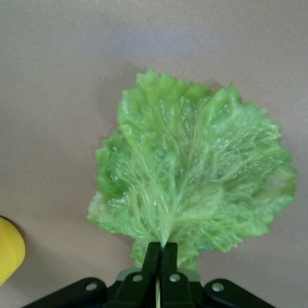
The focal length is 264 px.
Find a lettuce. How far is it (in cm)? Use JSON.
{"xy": [191, 180], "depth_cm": 14.5}
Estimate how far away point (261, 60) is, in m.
0.144
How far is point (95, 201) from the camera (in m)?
0.159
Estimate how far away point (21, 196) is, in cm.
17.6
